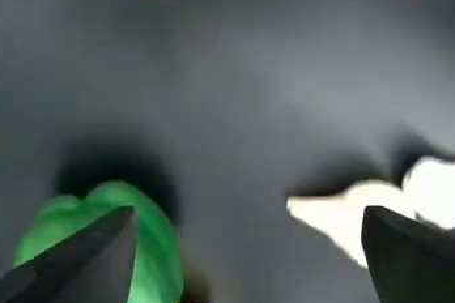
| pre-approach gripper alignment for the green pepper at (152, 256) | 41mm to the left, 53mm down. |
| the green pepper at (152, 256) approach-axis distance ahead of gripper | 66mm. |
